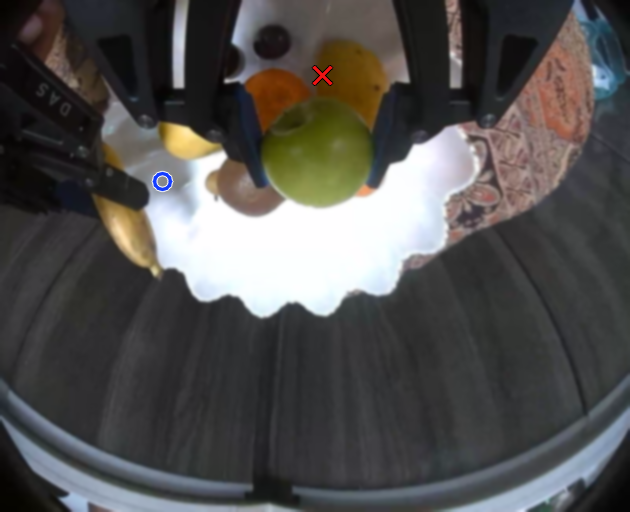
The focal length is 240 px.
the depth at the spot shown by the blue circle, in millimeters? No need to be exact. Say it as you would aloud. One hundred eighty-one millimetres
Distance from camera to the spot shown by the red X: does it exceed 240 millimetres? Nope
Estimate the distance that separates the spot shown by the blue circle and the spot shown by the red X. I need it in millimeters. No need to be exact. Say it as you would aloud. One hundred sixty-one millimetres
